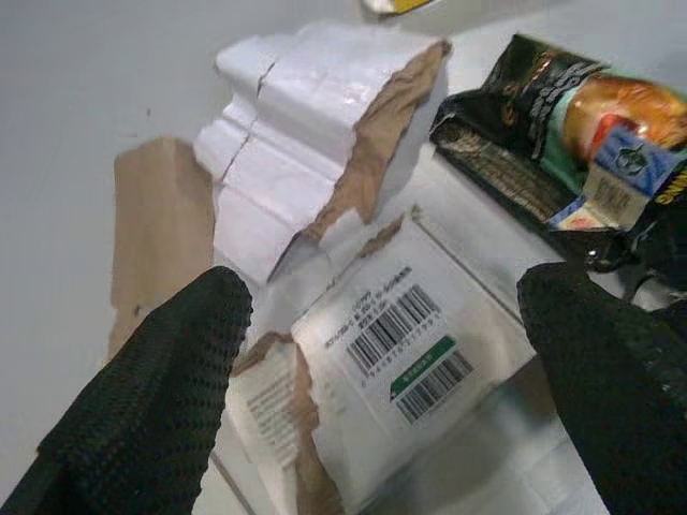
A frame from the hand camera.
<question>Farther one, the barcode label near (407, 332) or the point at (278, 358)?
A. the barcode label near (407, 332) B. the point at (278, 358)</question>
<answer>B</answer>
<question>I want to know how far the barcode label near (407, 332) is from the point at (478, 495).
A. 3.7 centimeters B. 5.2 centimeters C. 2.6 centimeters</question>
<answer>B</answer>
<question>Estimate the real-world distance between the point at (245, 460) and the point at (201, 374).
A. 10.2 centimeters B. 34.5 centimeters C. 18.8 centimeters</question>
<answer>A</answer>
